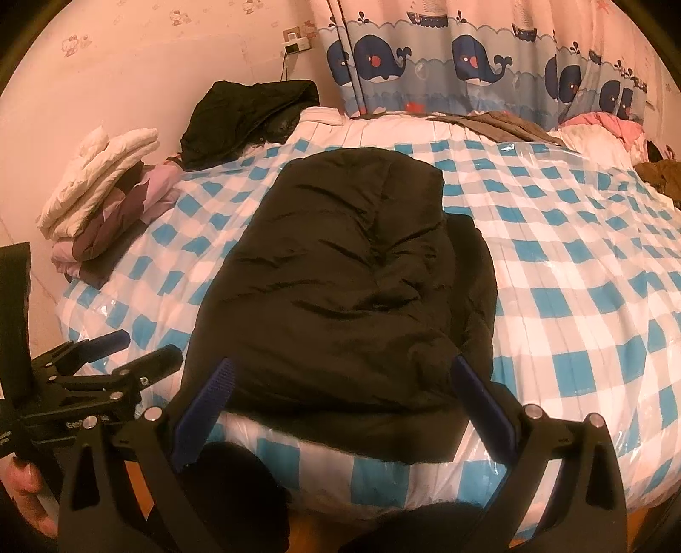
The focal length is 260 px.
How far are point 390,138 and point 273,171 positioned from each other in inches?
15.29

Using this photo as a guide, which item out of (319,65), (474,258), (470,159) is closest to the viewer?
(474,258)

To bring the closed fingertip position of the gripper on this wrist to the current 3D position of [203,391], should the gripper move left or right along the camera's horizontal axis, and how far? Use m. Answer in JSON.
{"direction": "left", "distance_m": 0.053}

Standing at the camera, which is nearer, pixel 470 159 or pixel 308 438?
pixel 308 438

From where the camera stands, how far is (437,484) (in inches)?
7.29

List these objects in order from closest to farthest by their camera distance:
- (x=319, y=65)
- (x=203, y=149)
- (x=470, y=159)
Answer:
(x=470, y=159) → (x=203, y=149) → (x=319, y=65)

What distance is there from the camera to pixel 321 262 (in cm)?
21.8

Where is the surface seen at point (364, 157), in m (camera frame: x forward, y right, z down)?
(0.257, 0.024, -0.135)

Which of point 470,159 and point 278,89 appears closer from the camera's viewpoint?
point 470,159

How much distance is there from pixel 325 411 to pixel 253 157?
0.88m

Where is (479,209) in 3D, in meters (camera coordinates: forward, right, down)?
(0.464, 0.278, -0.150)

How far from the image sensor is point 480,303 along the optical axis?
25.0 centimetres

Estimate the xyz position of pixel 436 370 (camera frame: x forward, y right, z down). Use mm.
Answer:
(168, 65, 60)

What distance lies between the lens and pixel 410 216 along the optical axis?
0.22 metres

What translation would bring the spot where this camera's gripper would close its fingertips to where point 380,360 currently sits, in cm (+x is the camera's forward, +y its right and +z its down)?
(4.5, 2.6, 1.6)

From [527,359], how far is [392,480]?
0.659 feet

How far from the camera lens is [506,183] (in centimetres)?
51.5

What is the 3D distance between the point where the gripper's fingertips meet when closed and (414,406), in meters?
0.09

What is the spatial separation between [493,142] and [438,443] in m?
0.84

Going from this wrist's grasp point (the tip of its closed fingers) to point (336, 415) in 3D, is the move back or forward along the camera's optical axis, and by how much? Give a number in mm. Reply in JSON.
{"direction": "forward", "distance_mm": 65}

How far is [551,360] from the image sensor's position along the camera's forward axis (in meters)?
0.23

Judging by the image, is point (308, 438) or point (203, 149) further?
point (203, 149)

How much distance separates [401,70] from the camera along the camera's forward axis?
2.676 ft

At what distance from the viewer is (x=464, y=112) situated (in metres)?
0.82

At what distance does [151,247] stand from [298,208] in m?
0.44

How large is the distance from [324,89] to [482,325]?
125.1 cm

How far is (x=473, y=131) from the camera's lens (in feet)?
2.24
